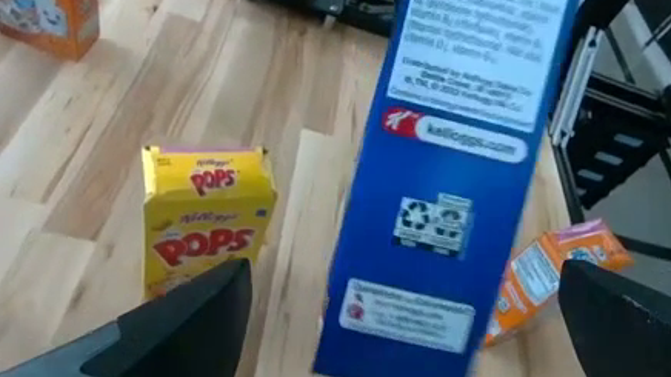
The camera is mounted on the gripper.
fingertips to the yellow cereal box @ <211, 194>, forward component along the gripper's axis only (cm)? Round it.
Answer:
about 16 centimeters
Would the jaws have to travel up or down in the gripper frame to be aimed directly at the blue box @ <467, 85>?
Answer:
up
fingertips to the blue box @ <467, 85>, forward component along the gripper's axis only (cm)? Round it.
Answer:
about 3 centimeters
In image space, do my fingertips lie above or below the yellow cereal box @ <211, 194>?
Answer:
below
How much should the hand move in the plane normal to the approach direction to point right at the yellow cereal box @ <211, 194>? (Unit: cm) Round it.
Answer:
left: 10 centimeters / down: 4 centimeters
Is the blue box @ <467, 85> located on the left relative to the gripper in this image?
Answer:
no
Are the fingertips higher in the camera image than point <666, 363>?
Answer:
yes
